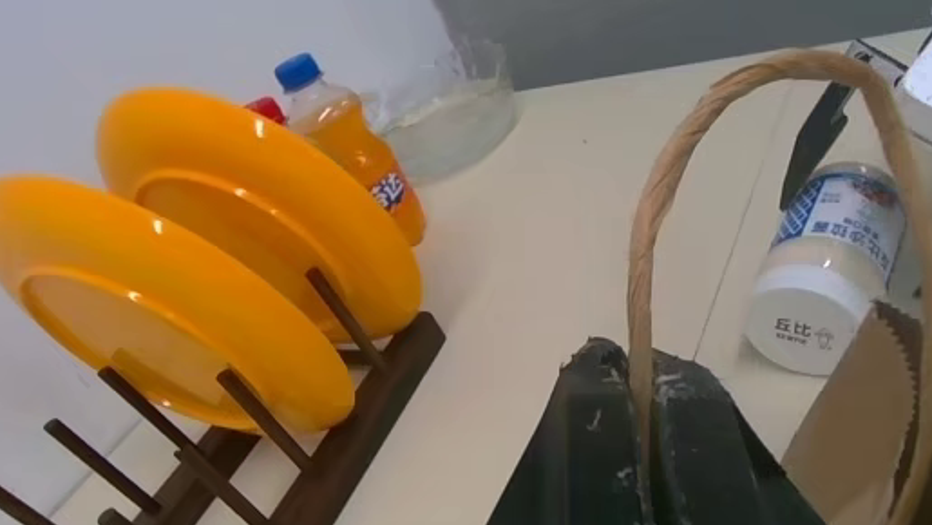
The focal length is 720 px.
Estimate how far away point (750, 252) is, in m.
0.428
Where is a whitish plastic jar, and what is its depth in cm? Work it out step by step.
Position in the image: (827, 267)
Edge pixels: (785, 367), (871, 167)
Apparent size = sqrt((871 - 785)**2 + (367 - 167)**2) = 218 px
Actual size ~ 10.2 cm
Distance from the camera = focal length * actual size / apparent size = 720 * 10.2 / 218 = 33.7 cm
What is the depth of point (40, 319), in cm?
36.1
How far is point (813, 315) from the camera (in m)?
0.312
